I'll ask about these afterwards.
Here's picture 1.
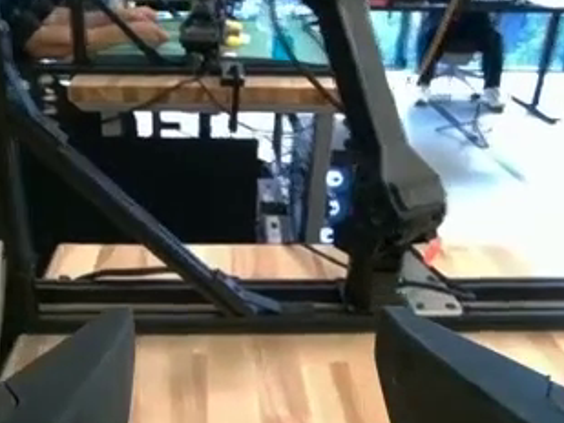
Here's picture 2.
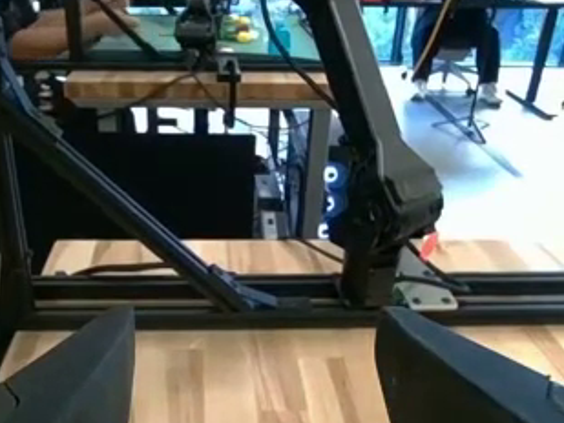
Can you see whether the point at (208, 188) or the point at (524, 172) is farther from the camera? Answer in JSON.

{"answer": "point at (524, 172)"}

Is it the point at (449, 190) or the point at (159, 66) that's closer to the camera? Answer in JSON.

{"answer": "point at (159, 66)"}

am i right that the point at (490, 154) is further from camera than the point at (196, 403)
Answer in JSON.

{"answer": true}

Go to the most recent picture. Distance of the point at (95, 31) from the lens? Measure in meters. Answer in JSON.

{"answer_m": 1.62}

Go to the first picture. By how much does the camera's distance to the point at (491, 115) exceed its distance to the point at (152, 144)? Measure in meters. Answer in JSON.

{"answer_m": 2.86}

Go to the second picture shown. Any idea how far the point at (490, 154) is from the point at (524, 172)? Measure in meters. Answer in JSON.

{"answer_m": 0.27}

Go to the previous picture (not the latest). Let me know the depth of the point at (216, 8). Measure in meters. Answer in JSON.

{"answer_m": 1.49}

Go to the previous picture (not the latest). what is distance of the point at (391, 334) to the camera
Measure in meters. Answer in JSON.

{"answer_m": 0.10}

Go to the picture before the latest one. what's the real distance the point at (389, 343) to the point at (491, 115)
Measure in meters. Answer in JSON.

{"answer_m": 4.47}

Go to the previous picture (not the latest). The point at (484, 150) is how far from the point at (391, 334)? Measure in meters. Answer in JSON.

{"answer_m": 3.80}

